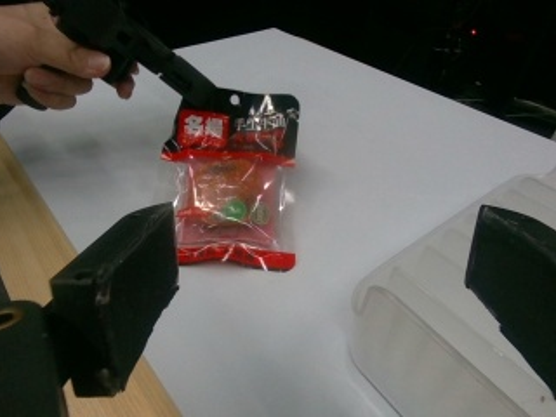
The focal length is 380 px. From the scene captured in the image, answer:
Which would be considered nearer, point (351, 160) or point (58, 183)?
point (58, 183)

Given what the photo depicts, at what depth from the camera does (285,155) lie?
322 mm

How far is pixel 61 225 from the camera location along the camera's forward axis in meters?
0.314

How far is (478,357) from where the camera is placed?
0.198 m

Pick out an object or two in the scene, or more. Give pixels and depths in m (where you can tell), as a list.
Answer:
- packet (231,191): 0.310 m
- clear ribbed tray (423,301)

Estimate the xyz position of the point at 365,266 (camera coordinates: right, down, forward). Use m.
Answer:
(0.068, 0.045, 0.291)

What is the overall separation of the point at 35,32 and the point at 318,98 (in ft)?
1.086

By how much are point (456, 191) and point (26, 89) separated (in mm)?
386

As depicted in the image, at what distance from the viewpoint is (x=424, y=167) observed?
1.296ft

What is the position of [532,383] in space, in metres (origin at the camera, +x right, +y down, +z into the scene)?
(0.132, 0.091, 0.192)

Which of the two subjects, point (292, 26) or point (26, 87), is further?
point (292, 26)

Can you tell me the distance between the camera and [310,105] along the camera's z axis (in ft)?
1.612

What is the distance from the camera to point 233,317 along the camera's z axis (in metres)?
0.255

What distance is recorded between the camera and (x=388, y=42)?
1.617 m

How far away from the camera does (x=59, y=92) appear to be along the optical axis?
30.0cm

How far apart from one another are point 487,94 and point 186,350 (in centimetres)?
209.4

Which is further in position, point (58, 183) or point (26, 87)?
point (58, 183)

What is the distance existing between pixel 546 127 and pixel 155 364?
1.934m
